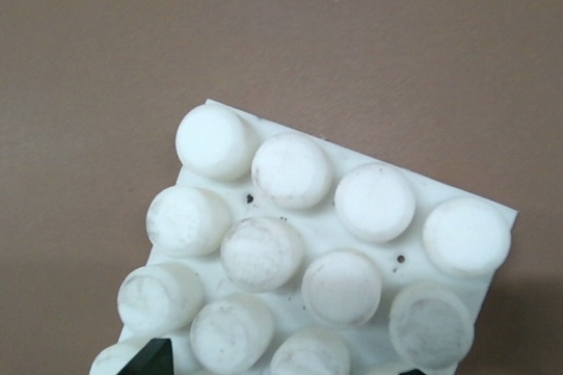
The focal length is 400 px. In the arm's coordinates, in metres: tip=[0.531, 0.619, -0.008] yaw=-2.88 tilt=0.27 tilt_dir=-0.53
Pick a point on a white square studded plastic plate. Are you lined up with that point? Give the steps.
White square studded plastic plate: at (314, 271)
Spot straight below the gripper: (296, 349)
Gap right in the image ≈ 0.013 m
Gap up in the image ≈ 0.034 m
Image right, in the arm's axes = (cos(yaw), sin(yaw)) = (cos(-2.88), sin(-2.88)) = (-0.966, -0.259)
Image up, in the arm's axes = (-sin(yaw), cos(yaw)) = (0.259, -0.966)
Move = gap right * image right + gap up * image up = 0.013 * (-0.966, -0.259) + 0.034 * (0.259, -0.966) = (-0.004, -0.036) m
New position = tip + move = (0.531, 0.619) + (-0.004, -0.036) = (0.527, 0.583) m
Distance to move = sqrt((-0.004)^2 + (-0.036)^2) = 0.036 m
Lined up (within 0.02 m)? 0.036 >= 0.02, so no
